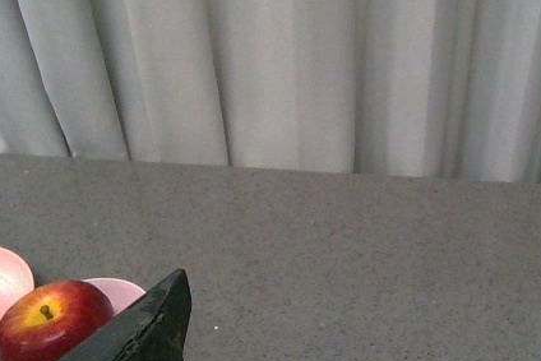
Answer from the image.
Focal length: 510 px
Q: How far forward along the gripper's axis does the apple at (60, 314) sit relative to the gripper's fingertips?
A: about 7.2 inches
Q: Tell me the sideways distance I'd have to cover to line up with the apple at (60, 314).
A: 8.4 inches to the left
Q: Using the camera on my hand, how far up or down is the apple at (60, 314) from where I point?
A: 7.9 inches down
